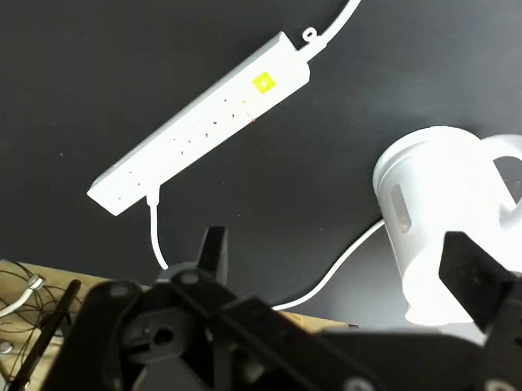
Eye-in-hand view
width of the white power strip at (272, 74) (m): 0.057
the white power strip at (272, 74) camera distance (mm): 412
